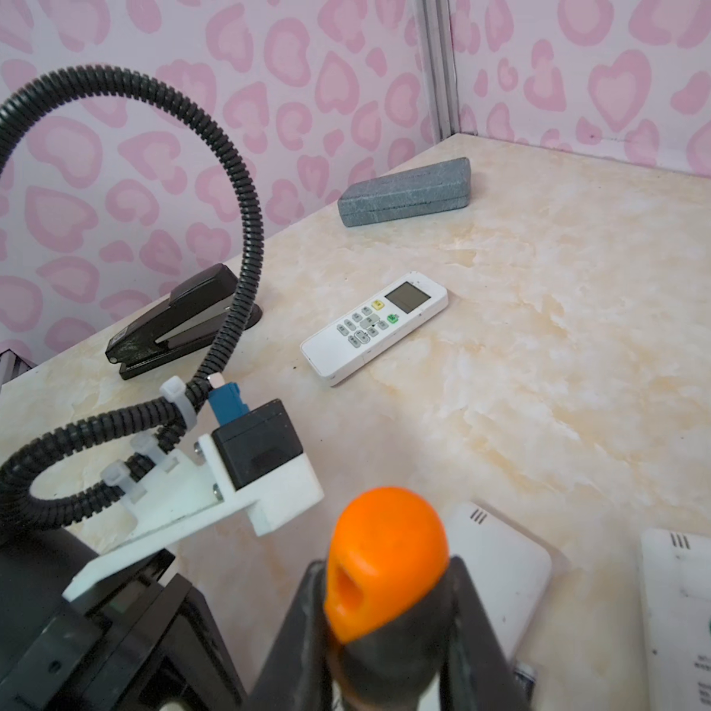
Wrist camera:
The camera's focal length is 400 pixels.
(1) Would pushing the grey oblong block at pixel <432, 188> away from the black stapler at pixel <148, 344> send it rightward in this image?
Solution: yes
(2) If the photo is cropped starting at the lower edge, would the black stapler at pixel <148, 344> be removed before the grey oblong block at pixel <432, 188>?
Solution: yes
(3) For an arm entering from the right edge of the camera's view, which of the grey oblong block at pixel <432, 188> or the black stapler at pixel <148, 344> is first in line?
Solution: the grey oblong block
